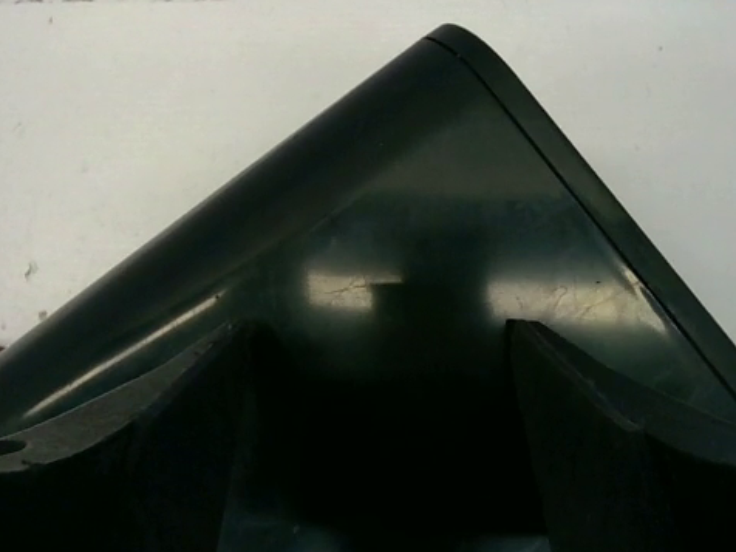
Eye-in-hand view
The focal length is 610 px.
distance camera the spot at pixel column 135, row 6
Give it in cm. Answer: 36cm.
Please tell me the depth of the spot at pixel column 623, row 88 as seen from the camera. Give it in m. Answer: 0.33m.
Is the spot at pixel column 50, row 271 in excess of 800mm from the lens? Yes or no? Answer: No.
